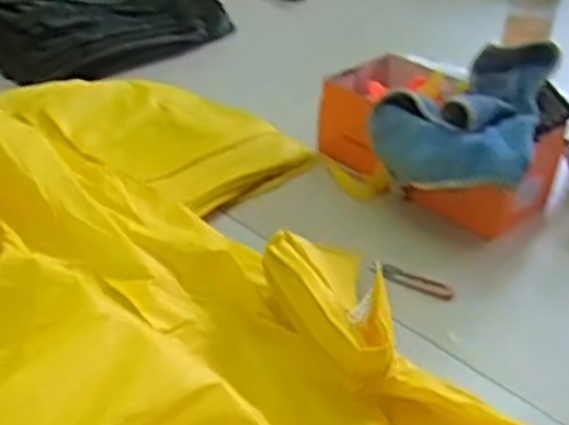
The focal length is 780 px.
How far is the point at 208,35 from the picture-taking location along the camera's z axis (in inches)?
59.42

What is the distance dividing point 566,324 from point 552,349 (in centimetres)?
3.6

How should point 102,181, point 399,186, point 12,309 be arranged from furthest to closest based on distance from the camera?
1. point 399,186
2. point 102,181
3. point 12,309

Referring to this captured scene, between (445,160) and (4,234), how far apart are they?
515 mm

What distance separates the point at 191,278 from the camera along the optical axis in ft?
2.82

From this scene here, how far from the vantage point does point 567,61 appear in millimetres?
2100

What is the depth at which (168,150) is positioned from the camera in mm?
1112

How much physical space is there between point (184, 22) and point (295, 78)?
1.339ft

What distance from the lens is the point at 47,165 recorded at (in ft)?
2.96

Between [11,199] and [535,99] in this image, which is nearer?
[11,199]

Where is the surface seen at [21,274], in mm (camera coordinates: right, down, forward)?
(-257, 61, 760)

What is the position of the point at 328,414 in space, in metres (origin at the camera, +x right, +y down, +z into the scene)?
(0.041, 0.188, 0.727)

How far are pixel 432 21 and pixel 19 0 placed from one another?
0.97 metres

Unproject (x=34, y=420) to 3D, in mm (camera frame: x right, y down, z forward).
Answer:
(-184, 153, 571)

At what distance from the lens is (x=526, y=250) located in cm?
101.2

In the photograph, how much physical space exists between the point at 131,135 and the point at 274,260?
15.97 inches

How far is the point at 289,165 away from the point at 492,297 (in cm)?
32.9

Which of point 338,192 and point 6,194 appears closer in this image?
point 6,194

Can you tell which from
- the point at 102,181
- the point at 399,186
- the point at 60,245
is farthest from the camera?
the point at 399,186

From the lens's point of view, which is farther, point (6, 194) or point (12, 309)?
point (6, 194)

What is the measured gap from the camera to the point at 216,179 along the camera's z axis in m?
1.07

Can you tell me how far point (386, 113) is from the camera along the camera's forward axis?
1007 mm

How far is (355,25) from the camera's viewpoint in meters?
1.83
